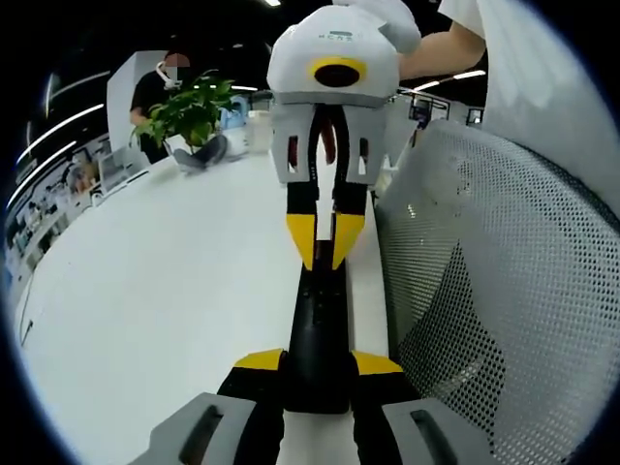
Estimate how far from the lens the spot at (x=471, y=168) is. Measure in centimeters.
14.0 centimeters
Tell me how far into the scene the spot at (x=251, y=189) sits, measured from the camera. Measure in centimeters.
34.4 centimeters
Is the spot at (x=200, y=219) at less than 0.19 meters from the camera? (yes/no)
No
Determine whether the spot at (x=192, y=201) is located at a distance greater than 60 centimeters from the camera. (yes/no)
No
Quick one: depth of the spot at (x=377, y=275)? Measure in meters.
0.184 meters
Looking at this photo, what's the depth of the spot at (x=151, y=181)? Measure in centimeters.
48.6 centimeters
